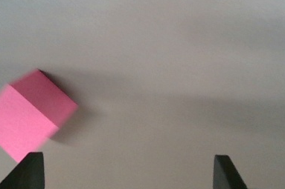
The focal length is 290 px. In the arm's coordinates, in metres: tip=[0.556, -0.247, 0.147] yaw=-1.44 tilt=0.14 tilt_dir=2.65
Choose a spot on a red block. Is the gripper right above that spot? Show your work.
Red block: pixel (27, 113)
Where the gripper would land: (149, 89)
Offset right in the image ≈ -0.111 m
Offset up in the image ≈ -0.007 m
Image right, in the arm's axes = (cos(yaw), sin(yaw)) = (cos(-1.44), sin(-1.44)) = (0.130, -0.991)
Image up, in the arm's axes = (-sin(yaw), cos(yaw)) = (0.991, 0.130)
Move = offset right × image right + offset up × image up = -0.111 × (0.130, -0.991) + (-0.007) × (0.991, 0.130) = (-0.021, 0.109) m
Goal = tip + move = (0.556, -0.247) + (-0.021, 0.109) = (0.535, -0.138) m
Length of the move = √((-0.021)² + 0.109²) = 0.111 m
Lined up (within 0.02 m)? 0.111 ≥ 0.02, so no
